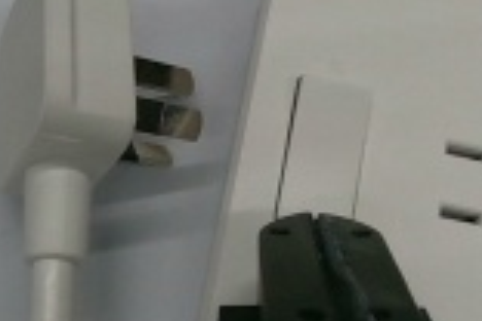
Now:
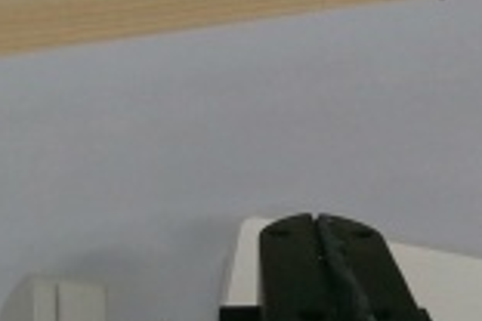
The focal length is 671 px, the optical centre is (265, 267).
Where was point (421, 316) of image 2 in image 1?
on the gripper
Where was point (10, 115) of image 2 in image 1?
out of view
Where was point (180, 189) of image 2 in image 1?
out of view
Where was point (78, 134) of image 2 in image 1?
out of view
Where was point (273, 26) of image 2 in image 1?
out of view
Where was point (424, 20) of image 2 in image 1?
out of view
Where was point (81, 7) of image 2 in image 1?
out of view
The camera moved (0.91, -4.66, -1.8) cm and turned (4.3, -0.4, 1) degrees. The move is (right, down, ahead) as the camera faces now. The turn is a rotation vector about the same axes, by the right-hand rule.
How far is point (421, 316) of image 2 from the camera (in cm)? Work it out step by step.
In image 1: it moves with the camera, so can't triangulate
Depth ≈ 8.2 cm
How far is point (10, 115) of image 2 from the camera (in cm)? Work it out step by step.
In image 1: out of view, so can't triangulate
Depth ≈ 18.7 cm
